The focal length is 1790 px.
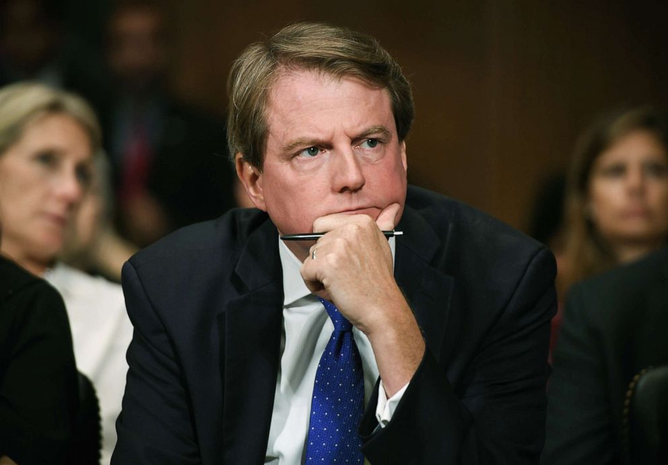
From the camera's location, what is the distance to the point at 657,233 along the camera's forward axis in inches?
295

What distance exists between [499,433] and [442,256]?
54 cm

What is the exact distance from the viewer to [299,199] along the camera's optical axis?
361cm

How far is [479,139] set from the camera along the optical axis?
10.0 m

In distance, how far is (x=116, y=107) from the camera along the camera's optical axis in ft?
32.0

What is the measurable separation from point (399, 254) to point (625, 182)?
12.9ft

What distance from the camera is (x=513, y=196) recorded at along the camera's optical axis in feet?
32.6

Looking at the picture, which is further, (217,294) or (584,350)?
(584,350)

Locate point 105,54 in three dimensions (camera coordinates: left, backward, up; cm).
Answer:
(124, -975, 97)

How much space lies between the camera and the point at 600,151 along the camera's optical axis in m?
7.86

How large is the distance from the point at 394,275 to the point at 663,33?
6.66 metres

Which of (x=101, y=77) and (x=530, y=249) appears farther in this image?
(x=101, y=77)

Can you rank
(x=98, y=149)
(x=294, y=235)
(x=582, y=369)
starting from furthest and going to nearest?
(x=98, y=149) > (x=582, y=369) > (x=294, y=235)

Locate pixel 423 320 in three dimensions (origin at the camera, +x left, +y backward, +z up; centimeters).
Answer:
(-18, -371, -18)

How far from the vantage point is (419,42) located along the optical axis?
10.0m

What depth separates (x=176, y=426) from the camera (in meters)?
3.64

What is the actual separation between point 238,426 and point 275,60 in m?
0.76

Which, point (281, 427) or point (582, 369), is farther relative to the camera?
point (582, 369)

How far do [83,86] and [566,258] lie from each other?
126 inches

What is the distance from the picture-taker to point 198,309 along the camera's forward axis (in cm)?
376

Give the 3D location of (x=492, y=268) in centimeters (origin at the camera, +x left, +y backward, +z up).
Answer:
(-34, -380, -8)

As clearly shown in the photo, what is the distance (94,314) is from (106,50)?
14.6ft

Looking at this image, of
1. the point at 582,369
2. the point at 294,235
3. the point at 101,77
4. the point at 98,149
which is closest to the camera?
the point at 294,235
